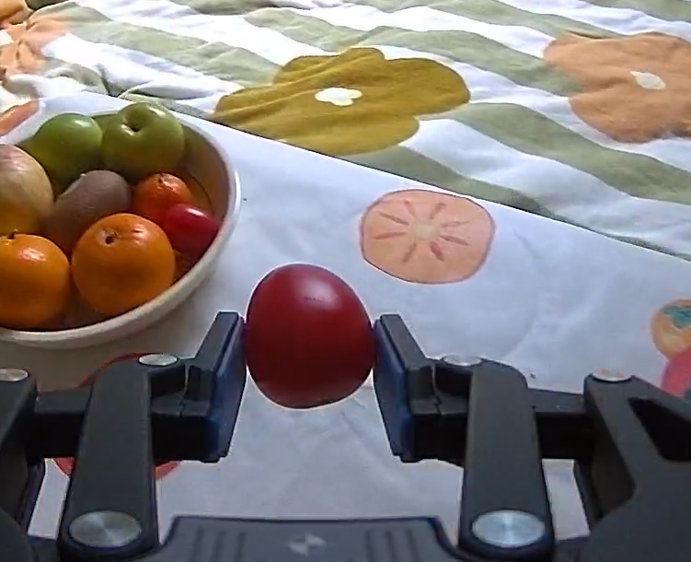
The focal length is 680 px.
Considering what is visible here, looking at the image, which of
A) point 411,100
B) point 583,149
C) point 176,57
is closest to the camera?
point 583,149

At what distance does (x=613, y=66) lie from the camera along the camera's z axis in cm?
82.5

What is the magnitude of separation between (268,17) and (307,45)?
0.108 meters

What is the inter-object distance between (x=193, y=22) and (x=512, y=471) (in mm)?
1012

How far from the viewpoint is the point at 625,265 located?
388mm

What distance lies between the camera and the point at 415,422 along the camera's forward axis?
10.1 cm

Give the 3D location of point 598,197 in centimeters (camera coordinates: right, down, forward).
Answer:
(26.6, -8.1, 68.3)

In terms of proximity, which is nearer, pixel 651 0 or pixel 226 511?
pixel 226 511

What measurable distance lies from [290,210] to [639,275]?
0.717 ft

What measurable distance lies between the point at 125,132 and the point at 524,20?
2.314 ft

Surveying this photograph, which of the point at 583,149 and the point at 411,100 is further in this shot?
the point at 411,100

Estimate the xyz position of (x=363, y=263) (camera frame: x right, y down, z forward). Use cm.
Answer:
(1.1, -1.0, 39.7)

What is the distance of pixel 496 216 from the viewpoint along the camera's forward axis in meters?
0.419

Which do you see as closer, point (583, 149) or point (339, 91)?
point (583, 149)

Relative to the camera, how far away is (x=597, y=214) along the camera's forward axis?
67.0 centimetres

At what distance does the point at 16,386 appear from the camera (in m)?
0.088

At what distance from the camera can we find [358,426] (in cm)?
32.9

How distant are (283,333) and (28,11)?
1134mm

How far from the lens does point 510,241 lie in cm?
40.6

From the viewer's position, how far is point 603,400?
0.286ft

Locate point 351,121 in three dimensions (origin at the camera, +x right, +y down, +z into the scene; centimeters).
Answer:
(0.7, -18.1, 76.4)

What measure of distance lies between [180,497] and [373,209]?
21.1cm

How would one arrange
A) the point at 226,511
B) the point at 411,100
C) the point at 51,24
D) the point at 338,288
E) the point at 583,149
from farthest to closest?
the point at 51,24 > the point at 411,100 > the point at 583,149 > the point at 226,511 > the point at 338,288
